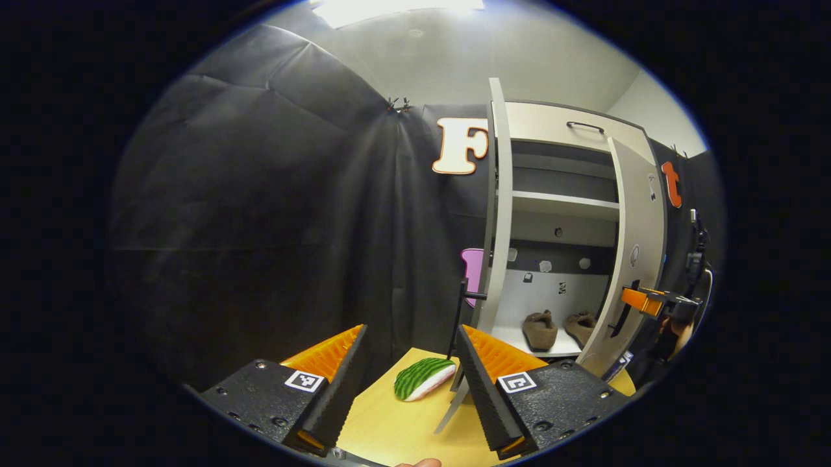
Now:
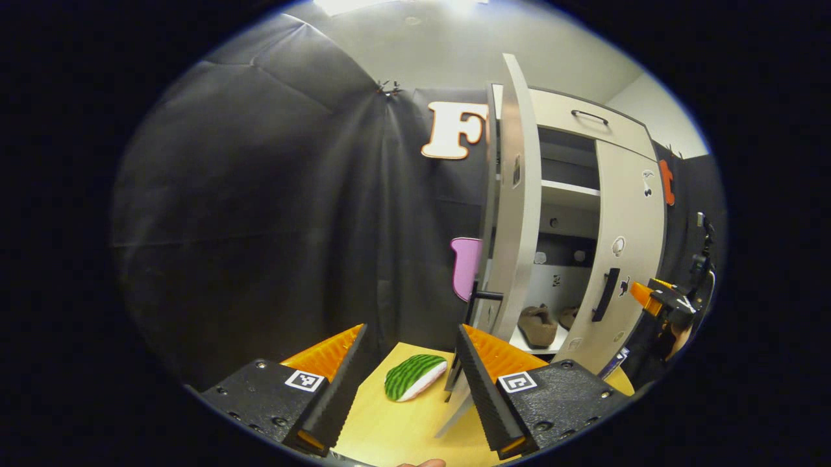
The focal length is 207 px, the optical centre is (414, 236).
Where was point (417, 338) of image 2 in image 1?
[429, 344]
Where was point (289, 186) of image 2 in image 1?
[312, 202]
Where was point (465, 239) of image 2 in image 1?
[474, 249]
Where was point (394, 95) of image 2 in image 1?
[405, 111]
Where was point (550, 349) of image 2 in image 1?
[552, 352]
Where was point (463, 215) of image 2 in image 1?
[471, 227]
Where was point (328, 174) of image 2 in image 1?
[346, 191]
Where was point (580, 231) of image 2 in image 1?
[585, 239]
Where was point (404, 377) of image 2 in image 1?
[413, 377]
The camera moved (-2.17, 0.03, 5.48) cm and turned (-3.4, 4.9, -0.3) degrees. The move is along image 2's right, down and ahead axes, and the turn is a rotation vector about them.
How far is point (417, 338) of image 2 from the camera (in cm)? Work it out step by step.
Same point in image 1: (429, 344)
Lens distortion: too large to triangulate
Depth ≈ 91.1 cm
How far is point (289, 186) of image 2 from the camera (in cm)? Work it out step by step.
Same point in image 1: (312, 202)
Lens distortion: too large to triangulate
Depth ≈ 39.3 cm
